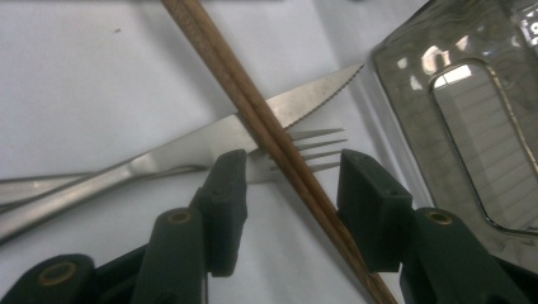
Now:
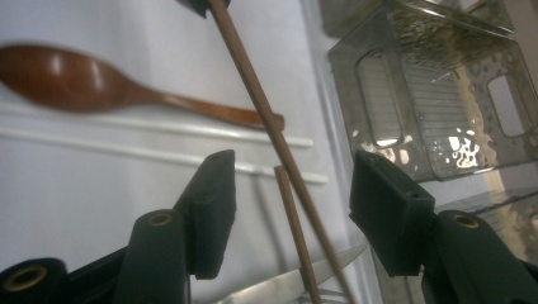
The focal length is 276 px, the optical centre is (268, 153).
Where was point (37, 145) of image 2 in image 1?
out of view
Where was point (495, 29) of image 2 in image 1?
out of view
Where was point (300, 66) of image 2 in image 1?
out of view
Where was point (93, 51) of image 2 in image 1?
out of view
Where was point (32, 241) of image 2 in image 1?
out of view
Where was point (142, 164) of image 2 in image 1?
out of view
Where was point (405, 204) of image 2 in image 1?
on the gripper
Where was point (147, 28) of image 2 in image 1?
out of view
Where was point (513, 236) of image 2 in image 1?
out of view
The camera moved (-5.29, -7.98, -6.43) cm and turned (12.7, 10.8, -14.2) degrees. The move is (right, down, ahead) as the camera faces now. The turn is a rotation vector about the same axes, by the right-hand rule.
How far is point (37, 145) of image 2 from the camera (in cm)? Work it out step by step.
Same point in image 1: out of view, so can't triangulate
Depth ~ 15.6 cm
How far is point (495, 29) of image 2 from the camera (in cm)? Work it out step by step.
Same point in image 1: out of view, so can't triangulate
Depth ~ 31.9 cm
